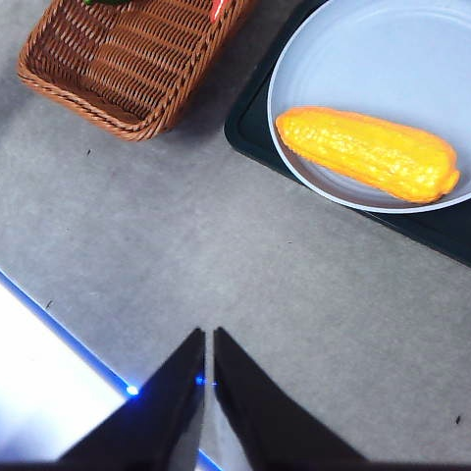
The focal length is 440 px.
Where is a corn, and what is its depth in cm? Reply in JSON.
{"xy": [368, 153], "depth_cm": 31.2}
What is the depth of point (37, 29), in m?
0.450
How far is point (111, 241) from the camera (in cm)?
42.0
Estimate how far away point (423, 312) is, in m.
0.310
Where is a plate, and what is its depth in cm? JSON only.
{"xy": [328, 60], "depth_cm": 38.2}
